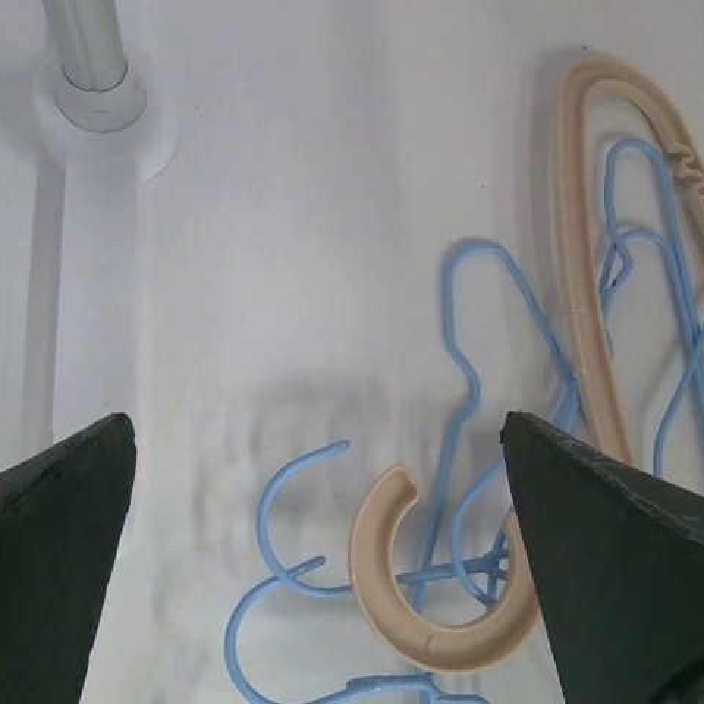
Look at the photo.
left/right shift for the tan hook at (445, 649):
right: 4 centimetres
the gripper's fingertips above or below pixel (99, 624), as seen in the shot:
above
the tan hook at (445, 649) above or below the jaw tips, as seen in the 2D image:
below
